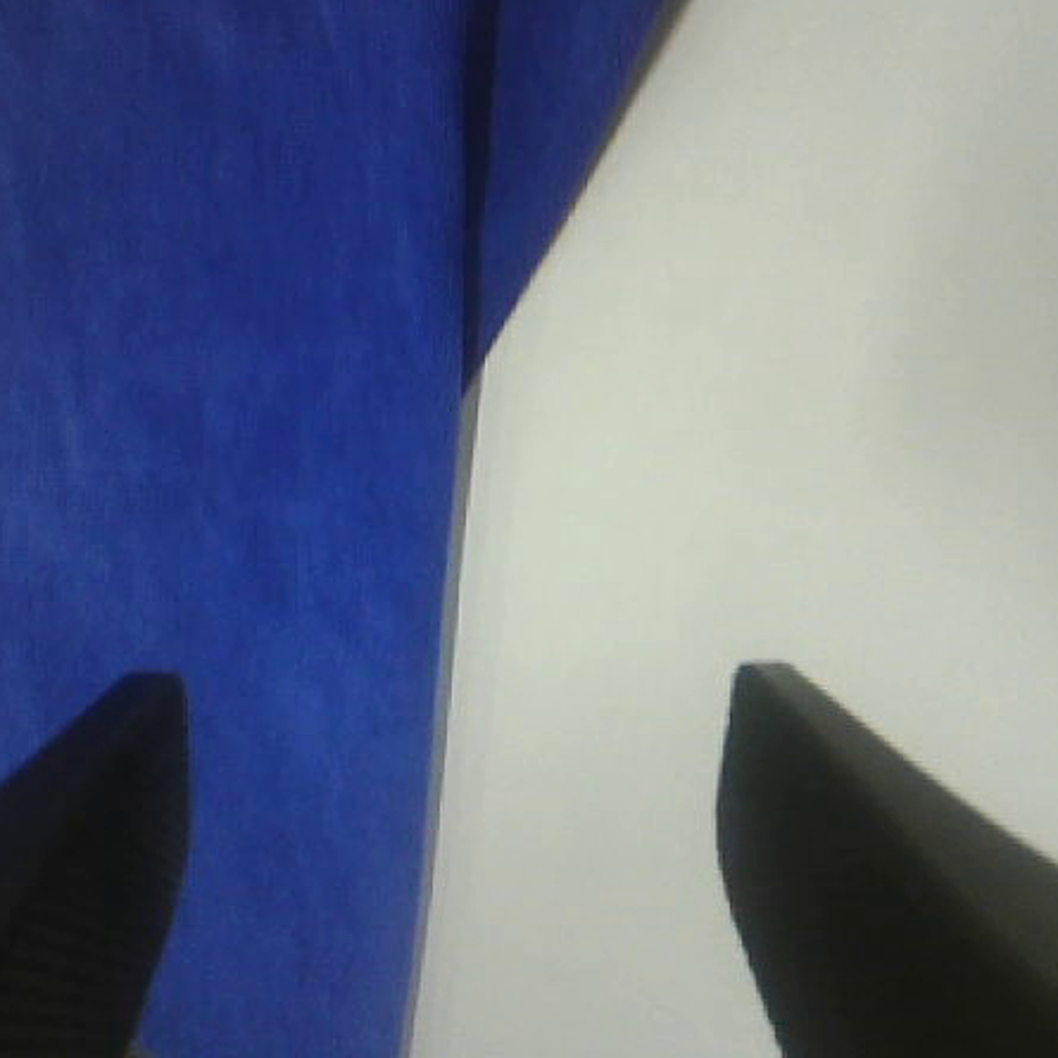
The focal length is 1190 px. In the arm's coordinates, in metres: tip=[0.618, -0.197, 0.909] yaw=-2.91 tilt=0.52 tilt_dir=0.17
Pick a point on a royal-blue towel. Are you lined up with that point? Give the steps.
Royal-blue towel: at (131, 231)
Where the gripper would land: (819, 373)
Gap right in the picture ≈ -0.188 m
Gap up in the picture ≈ 0.016 m
Picture right, in the arm's axes = (cos(yaw), sin(yaw)) = (cos(-2.91), sin(-2.91)) = (-0.973, -0.230)
Picture up, in the arm's axes = (-sin(yaw), cos(yaw)) = (0.230, -0.973)
Move = gap right * picture right + gap up * picture up = -0.188 * (-0.973, -0.230) + 0.016 * (0.230, -0.973) = (0.187, 0.028) m
New position = tip + move = (0.618, -0.197) + (0.187, 0.028) = (0.805, -0.169) m
Distance to move = sqrt(0.187^2 + 0.028^2) = 0.189 m
Lined up (within 0.02 m)? 0.189 >= 0.02, so no
